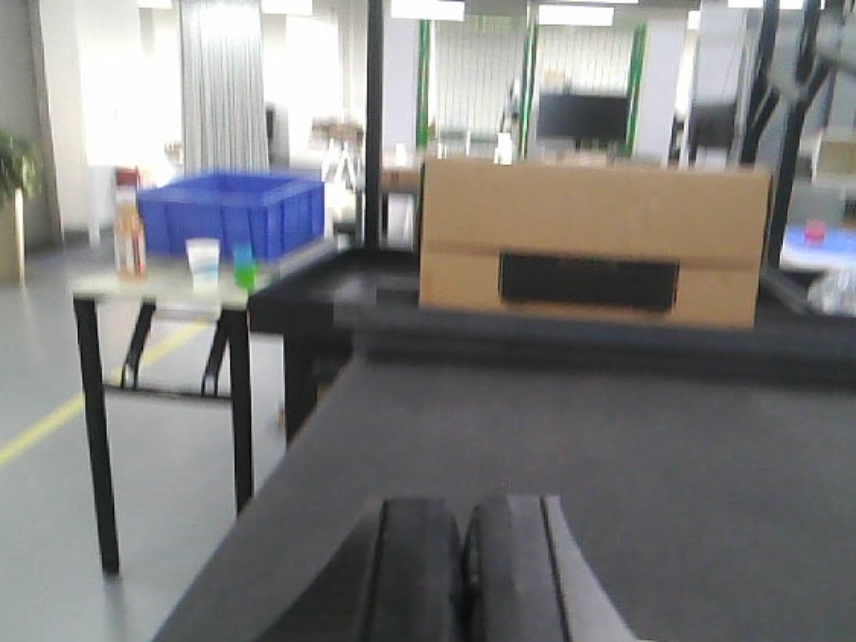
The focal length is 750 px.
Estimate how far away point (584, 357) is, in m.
1.054
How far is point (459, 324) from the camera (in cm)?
104.2
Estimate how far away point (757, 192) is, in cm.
99.9
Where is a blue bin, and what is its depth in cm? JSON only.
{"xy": [268, 212], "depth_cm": 167.7}
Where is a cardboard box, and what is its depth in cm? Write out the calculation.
Location: (529, 237)
Opposite edges: (422, 235), (760, 249)
Apparent size = √((760 - 422)² + (249 - 235)²) = 338 px
Real size ≈ 45.6 cm
Distance from the camera = focal length × real size / apparent size = 750 × 45.6 / 338 = 101.2 cm
